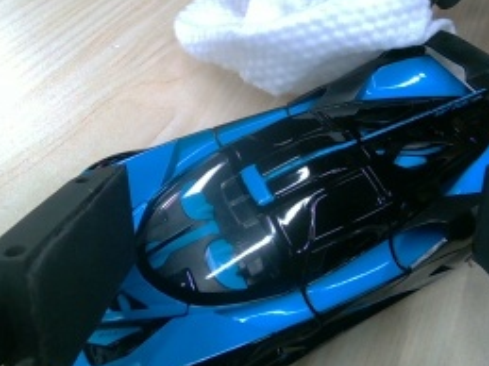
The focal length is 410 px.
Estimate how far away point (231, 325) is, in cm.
8.7
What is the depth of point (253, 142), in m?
0.11
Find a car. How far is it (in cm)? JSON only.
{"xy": [304, 204], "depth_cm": 9.5}
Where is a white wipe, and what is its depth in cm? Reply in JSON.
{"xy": [286, 21], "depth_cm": 12.8}
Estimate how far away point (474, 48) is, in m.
0.13
